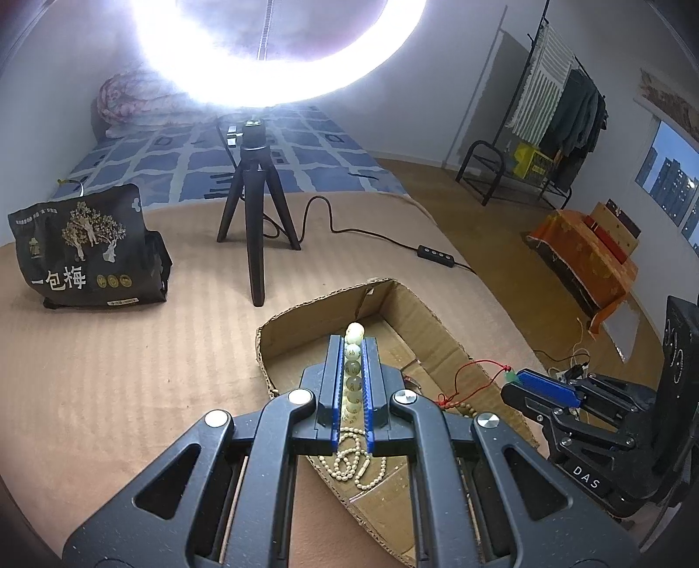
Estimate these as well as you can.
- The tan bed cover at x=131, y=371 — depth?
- 20.1 centimeters
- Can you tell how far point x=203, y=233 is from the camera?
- 36.9 centimeters
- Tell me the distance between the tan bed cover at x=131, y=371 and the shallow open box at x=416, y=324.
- 32.2 centimeters
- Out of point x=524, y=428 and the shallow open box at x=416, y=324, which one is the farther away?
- the shallow open box at x=416, y=324
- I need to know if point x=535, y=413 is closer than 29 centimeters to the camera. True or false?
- true
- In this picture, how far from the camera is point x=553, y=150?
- 165.4 centimeters
